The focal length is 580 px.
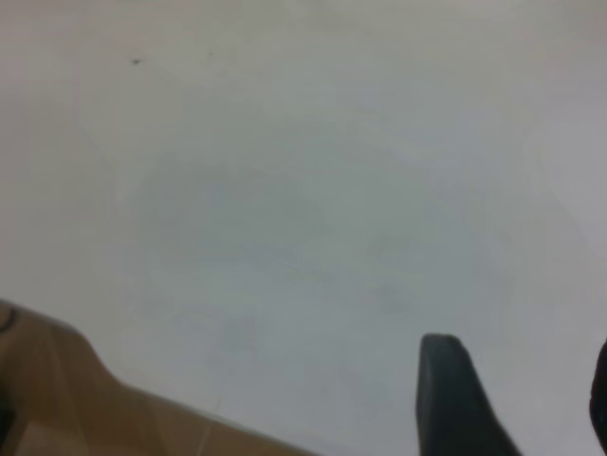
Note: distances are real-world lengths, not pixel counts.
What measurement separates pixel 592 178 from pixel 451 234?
145mm

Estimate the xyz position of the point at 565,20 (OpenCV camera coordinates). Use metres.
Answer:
(0.276, -0.219, 0.600)

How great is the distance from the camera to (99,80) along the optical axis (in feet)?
1.716

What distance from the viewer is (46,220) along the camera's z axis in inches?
18.03

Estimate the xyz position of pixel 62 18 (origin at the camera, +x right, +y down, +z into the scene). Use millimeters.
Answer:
(-224, -203, 552)

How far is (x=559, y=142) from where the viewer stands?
527 mm

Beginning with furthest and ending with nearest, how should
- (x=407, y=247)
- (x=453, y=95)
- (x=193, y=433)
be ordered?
(x=453, y=95), (x=407, y=247), (x=193, y=433)

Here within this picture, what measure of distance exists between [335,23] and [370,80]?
0.077 m

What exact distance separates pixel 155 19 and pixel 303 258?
0.286m

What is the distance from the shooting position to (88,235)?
0.455 meters

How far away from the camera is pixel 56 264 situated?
0.442 meters

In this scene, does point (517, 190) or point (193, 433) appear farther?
point (517, 190)

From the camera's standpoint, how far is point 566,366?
432mm

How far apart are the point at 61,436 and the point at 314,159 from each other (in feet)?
0.941

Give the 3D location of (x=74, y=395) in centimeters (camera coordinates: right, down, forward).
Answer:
(-15.4, 11.2, 40.0)

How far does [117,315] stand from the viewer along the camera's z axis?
42.7 centimetres

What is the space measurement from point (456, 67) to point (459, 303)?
9.54 inches

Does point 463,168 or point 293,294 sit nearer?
point 293,294

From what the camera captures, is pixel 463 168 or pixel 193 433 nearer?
pixel 193 433

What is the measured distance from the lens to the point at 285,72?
543 mm

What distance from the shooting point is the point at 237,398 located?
40.5 cm

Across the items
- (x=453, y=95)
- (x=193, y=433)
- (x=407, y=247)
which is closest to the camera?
(x=193, y=433)

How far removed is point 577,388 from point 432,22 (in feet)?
1.209
